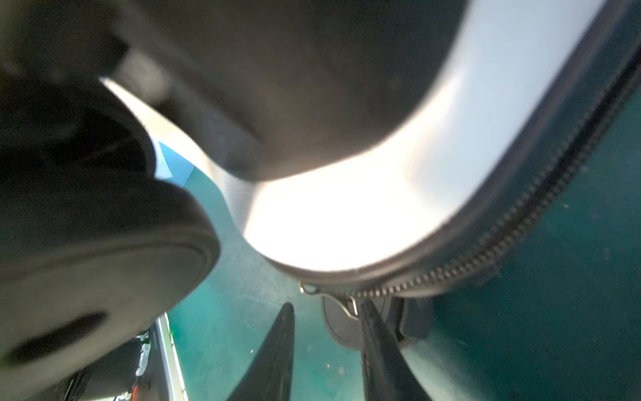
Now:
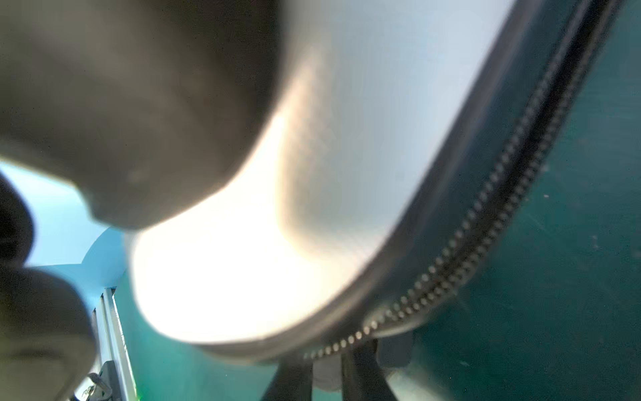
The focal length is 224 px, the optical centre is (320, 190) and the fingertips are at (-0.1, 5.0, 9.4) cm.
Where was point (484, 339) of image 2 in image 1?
[484, 325]
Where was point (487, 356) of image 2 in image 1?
[484, 339]
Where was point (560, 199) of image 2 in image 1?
[579, 210]
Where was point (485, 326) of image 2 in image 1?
[487, 314]
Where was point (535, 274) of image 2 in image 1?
[542, 276]
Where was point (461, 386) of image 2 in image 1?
[456, 362]
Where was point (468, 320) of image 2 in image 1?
[472, 307]
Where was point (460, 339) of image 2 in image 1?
[462, 322]
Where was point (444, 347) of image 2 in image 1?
[449, 325]
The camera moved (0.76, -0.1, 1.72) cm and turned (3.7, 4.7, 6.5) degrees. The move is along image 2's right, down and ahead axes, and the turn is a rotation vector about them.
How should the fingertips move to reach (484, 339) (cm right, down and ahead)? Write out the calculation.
Match in image 1: (484, 325)
Lens distortion: small
Without the rotation = (484, 325) rotated by (-3.7, -4.7, -6.5) degrees = (477, 318)
Disparity in y = 318 - 339 = -21 px
Pixels from centre = 318 - 190 = 128 px
Depth = (focal length · move down - pixels from centre · move ahead) / disparity = (224 · (-0.1) - 128 · 1.72) / (-21) = (-22.4 - 220.16) / (-21) = -242.56 / (-21) = 11.6 cm
Right of the camera ≈ 8.5 cm
Down from the camera ≈ 7.3 cm
Offset = (right, down, depth) - fingertips = (8.5, 7.3, 11.6) - (-0.1, 5.0, 9.4) = (8.6, 2.3, 2.2) cm
Between the fingers? no
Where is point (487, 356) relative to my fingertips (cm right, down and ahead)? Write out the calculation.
Match in image 1: (484, 339)
Lens distortion: small
Without the rotation = (484, 339) rotated by (-3.7, -4.7, -6.5) degrees = (479, 333)
Disparity in y = 333 - 356 = -23 px
Pixels from centre = 333 - 190 = 143 px
Depth = (focal length · move down - pixels from centre · move ahead) / disparity = (224 · (-0.1) - 143 · 1.72) / (-23) = (-22.4 - 245.96) / (-23) = -268.36 / (-23) = 11.7 cm
Right of the camera ≈ 8.7 cm
Down from the camera ≈ 8.1 cm
Offset = (right, down, depth) - fingertips = (8.7, 8.1, 11.7) - (-0.1, 5.0, 9.4) = (8.8, 3.1, 2.3) cm
Between the fingers? no
